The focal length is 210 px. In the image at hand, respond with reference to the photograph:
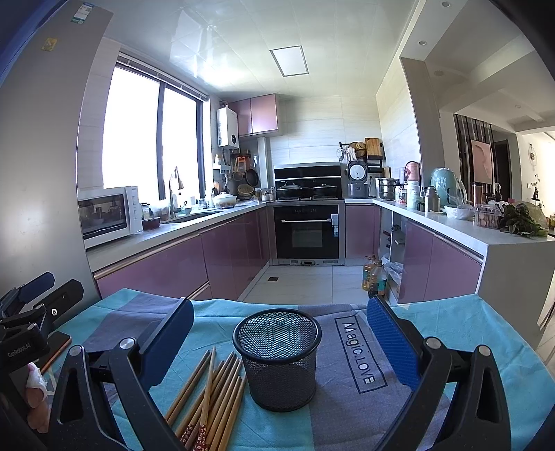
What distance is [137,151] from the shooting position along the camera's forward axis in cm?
131.8

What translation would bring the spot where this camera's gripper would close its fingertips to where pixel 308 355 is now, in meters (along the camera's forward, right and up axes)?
(0.039, 0.026, -0.065)

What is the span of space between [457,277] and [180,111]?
2.566 meters

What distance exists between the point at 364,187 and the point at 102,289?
245.5cm

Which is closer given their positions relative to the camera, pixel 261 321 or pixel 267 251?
pixel 261 321

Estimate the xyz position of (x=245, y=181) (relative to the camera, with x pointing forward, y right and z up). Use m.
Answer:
(2.777, -0.445, 0.786)

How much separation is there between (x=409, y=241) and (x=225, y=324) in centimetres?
118.1

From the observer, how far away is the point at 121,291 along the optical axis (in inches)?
18.70

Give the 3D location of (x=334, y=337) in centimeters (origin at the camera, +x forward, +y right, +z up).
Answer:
(30.0, 8.7, -15.1)

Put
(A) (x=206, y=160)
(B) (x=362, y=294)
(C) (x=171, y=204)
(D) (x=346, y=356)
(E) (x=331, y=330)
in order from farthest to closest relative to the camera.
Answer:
(A) (x=206, y=160), (B) (x=362, y=294), (C) (x=171, y=204), (E) (x=331, y=330), (D) (x=346, y=356)

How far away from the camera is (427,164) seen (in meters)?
1.337

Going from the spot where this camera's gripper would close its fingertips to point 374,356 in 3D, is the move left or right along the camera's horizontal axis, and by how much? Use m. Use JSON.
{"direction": "right", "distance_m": 0.132}

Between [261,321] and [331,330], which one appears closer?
[261,321]

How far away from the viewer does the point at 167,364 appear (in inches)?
2.73

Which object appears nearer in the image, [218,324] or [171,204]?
[218,324]

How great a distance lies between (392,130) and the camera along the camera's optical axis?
6.290 feet

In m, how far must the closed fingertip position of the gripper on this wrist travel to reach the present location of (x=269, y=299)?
1.765

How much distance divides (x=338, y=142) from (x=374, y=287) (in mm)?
1899

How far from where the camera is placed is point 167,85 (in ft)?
4.743

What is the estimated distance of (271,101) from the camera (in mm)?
2333

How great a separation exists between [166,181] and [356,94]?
2571 mm

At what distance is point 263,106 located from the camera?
237.2cm

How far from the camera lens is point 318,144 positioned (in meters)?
2.590

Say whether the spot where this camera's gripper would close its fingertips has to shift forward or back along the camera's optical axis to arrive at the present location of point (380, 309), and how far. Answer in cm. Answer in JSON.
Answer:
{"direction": "back", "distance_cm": 3.9}

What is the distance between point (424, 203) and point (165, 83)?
2.373 m

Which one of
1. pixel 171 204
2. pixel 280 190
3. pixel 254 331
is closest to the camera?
pixel 254 331

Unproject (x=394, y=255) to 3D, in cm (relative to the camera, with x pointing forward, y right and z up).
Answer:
(154.9, 94.2, -12.0)
